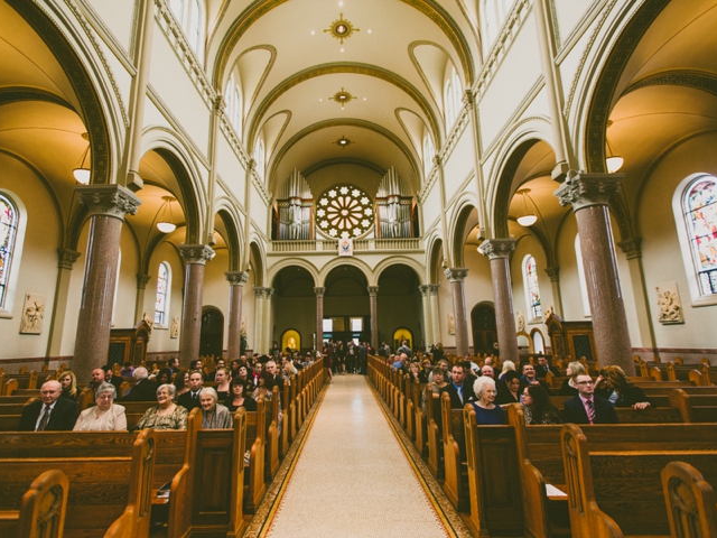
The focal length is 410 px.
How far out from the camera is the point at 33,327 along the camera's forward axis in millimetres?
10567

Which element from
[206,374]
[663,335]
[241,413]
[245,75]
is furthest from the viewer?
[245,75]

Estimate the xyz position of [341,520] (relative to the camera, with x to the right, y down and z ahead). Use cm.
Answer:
(-15, 205, 334)

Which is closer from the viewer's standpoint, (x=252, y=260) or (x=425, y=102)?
(x=425, y=102)

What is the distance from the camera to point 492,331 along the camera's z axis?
19922 mm

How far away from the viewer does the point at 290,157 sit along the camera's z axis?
2027 cm

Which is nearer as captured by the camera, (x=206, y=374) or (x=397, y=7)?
(x=206, y=374)

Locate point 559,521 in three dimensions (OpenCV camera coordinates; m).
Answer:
(1.39, 1.75, 2.90)

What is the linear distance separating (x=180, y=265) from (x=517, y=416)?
18.7 metres

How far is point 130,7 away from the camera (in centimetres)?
702

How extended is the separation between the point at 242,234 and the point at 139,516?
12298 millimetres

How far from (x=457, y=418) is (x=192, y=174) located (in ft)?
27.0

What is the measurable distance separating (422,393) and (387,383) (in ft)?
12.3

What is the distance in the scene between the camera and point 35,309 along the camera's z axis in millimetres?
10645

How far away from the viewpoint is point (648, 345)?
11.7 m

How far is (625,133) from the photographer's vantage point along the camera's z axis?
10.5 metres

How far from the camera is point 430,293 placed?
18.6 metres

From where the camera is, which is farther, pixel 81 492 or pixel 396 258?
pixel 396 258

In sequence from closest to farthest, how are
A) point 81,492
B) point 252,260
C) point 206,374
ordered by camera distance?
point 81,492
point 206,374
point 252,260

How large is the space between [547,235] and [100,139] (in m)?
15.4

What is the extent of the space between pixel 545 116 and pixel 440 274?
40.1 feet

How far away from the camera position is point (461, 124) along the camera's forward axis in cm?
1244

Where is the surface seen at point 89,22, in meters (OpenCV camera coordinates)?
(-3.91, -3.57, 5.80)
